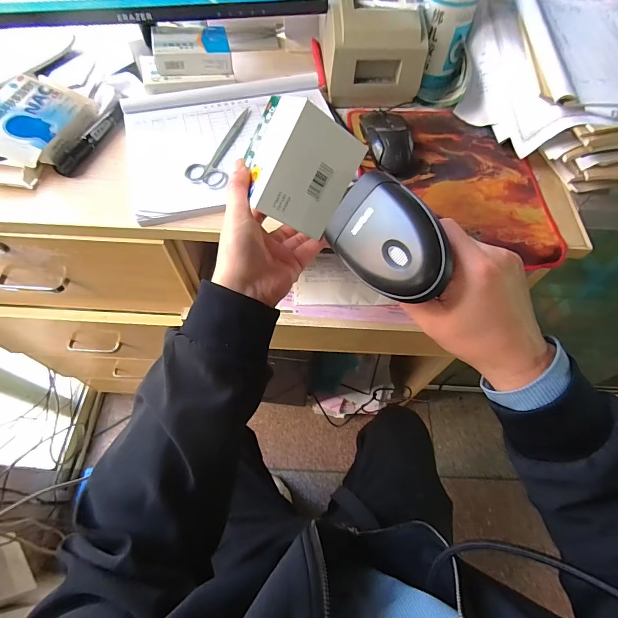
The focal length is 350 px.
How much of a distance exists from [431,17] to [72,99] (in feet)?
1.668

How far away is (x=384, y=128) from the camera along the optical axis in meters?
0.453

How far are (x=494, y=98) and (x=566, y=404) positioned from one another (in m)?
0.433

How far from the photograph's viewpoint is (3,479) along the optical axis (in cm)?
72.1

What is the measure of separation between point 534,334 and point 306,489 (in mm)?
909

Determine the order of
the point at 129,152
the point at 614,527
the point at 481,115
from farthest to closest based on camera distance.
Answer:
the point at 481,115 > the point at 129,152 > the point at 614,527

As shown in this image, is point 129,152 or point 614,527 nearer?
point 614,527

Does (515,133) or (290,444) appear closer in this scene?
(515,133)

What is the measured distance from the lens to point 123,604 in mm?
210

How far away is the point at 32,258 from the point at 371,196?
0.460m

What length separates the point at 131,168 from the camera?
0.437 meters

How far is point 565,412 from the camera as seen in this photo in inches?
10.49

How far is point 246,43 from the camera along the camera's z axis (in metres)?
0.609

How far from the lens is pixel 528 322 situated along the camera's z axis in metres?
0.260

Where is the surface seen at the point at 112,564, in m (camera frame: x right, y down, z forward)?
(-0.131, 0.170, 0.228)

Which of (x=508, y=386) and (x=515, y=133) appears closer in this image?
(x=508, y=386)

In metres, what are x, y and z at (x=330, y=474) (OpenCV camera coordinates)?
(0.061, 0.488, 1.021)

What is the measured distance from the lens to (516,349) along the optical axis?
0.830 ft

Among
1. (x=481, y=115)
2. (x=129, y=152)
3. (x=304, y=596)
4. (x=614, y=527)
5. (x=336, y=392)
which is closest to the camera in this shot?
(x=304, y=596)

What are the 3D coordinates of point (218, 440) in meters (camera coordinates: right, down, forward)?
(-0.071, 0.103, 0.271)

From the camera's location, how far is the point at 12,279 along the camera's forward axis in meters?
0.515

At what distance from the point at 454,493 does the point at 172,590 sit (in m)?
1.026

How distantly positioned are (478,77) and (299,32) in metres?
0.326
